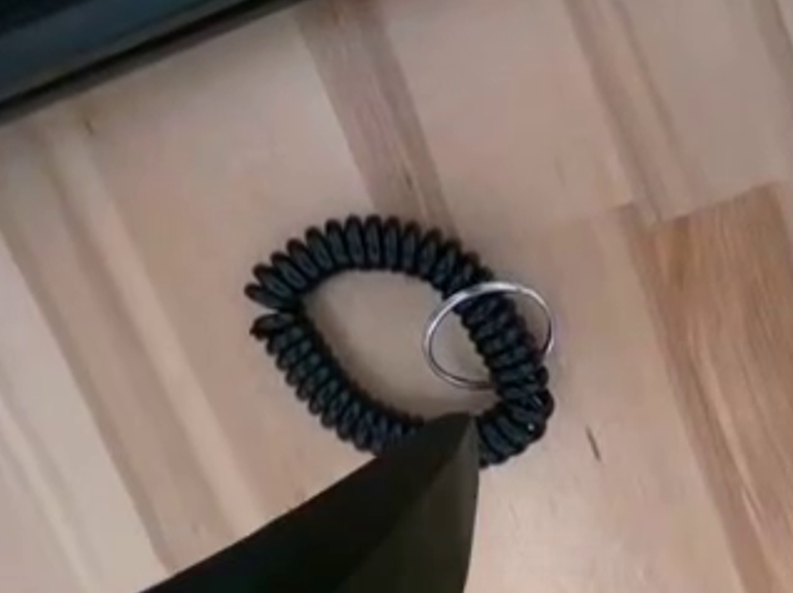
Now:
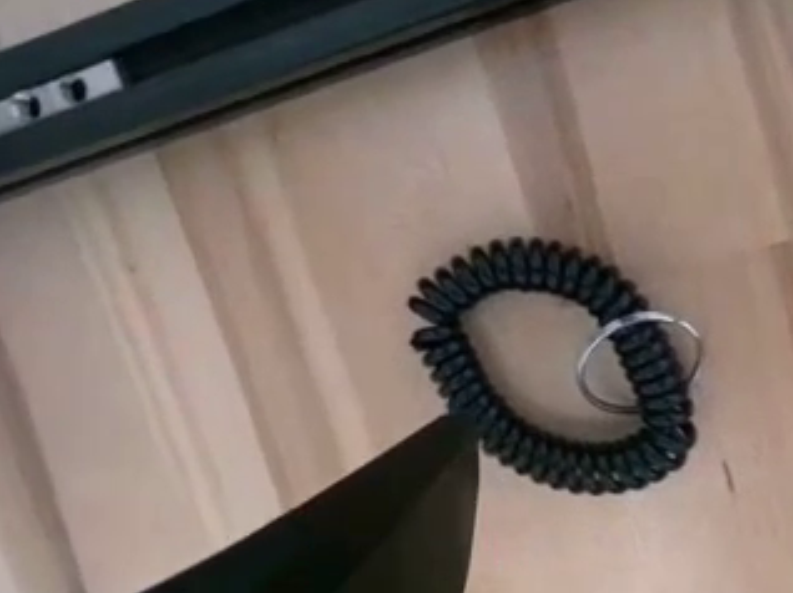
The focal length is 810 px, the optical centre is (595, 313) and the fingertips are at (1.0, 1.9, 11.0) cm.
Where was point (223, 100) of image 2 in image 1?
[16, 87]
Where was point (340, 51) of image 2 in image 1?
[138, 28]
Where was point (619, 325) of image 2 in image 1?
[463, 297]
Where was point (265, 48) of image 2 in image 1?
[57, 28]
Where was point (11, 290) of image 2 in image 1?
out of view
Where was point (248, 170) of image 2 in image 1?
[63, 162]
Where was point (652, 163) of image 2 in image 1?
[488, 131]
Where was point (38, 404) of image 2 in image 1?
out of view
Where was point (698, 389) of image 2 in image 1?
[553, 357]
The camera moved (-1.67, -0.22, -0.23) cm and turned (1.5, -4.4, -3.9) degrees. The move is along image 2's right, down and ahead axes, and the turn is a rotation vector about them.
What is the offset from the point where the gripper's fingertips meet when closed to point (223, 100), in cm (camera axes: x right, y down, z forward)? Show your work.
Match in image 1: (16, 87)
Lens distortion: small
Corrected for the turn = (16, 87) rotated by (-1.5, 4.4, 3.9) degrees = (124, 85)
Parallax in x = 124 − 223 = -99 px
Pixels from centre = 124 − 595 = -471 px
Depth = (focal length × move right − pixels from centre × move ahead) / parallax = (810 × (-1.67) − (-471) × (-0.23)) / (-99) = (-1352.7 − 108.33) / (-99) = -1461.03 / (-99) = 14.8 cm
Right of the camera = (x − centre x) × depth / focal length = (223 − 595) × 14.8 / 810 = -6.8 cm
Down from the camera = (y − centre y) × depth / focal length = (100 − 313) × 14.8 / 810 = -3.9 cm
From the fingertips = (right, down, depth) − fingertips = (-6.8, -3.9, 14.8) − (1.0, 1.9, 11.0) = (-7.8, -5.8, 3.8) cm
Between the fingers? no
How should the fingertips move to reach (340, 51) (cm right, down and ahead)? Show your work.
Match in image 1: (138, 28)
Lens distortion: small
Corrected for the turn = (138, 28) rotated by (-1.5, 4.4, 3.9) degrees = (239, 35)
Parallax in x = 239 − 340 = -101 px
Pixels from centre = 239 − 595 = -356 px
Depth = (focal length × move right − pixels from centre × move ahead) / parallax = (810 × (-1.67) − (-356) × (-0.23)) / (-101) = (-1352.7 − 81.88) / (-101) = -1434.58 / (-101) = 14.2 cm
Right of the camera = (x − centre x) × depth / focal length = (340 − 595) × 14.2 / 810 = -4.5 cm
Down from the camera = (y − centre y) × depth / focal length = (51 − 313) × 14.2 / 810 = -4.6 cm
From the fingertips = (right, down, depth) − fingertips = (-4.5, -4.6, 14.2) − (1.0, 1.9, 11.0) = (-5.5, -6.5, 3.2) cm
Between the fingers? no
